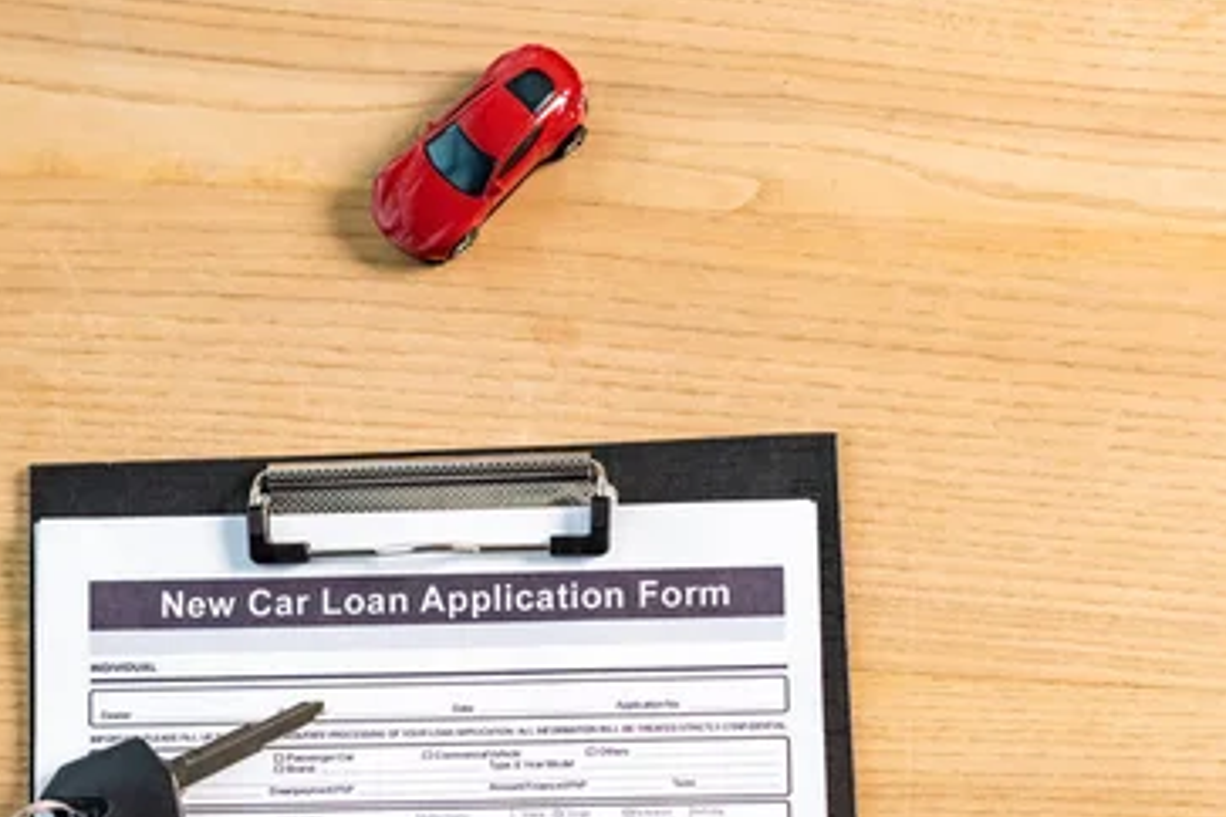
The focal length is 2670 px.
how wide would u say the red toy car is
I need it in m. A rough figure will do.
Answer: The real-world width of the red toy car is close to 0.03 m.
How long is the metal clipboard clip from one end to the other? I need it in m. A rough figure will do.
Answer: At its longest, the metal clipboard clip measures roughly 0.10 m.
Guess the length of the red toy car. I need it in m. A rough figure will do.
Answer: Based on the photo, the length of the red toy car is estimated at 0.07 m.
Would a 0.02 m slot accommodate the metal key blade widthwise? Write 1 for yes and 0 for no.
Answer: 1
